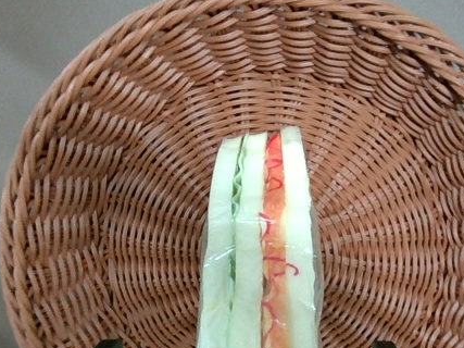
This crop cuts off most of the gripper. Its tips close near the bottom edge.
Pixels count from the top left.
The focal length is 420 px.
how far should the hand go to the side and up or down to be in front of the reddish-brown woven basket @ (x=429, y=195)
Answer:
Right by 10.3 centimeters; up by 4.6 centimeters
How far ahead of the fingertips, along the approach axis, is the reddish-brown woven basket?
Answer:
~10.2 centimeters
